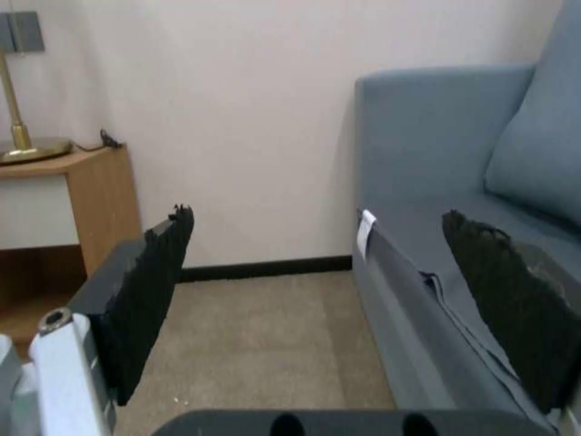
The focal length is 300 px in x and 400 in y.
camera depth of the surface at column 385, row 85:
934 millimetres
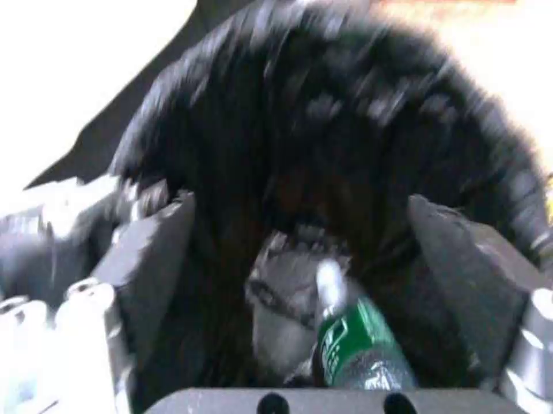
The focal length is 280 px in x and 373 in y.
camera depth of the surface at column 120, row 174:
194 millimetres
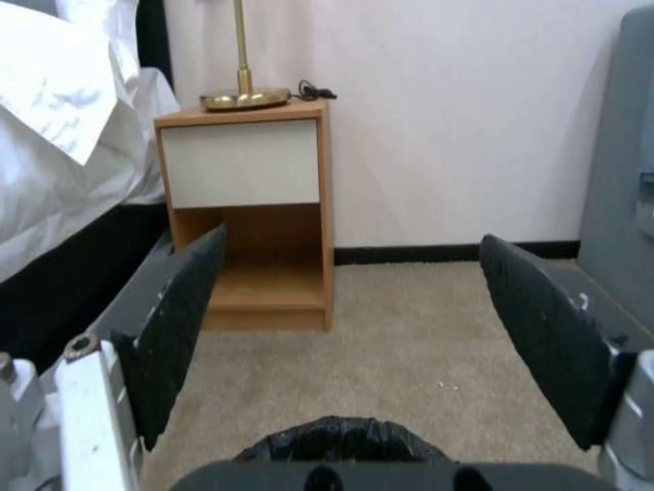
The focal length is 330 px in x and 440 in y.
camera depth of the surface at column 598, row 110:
1005 millimetres
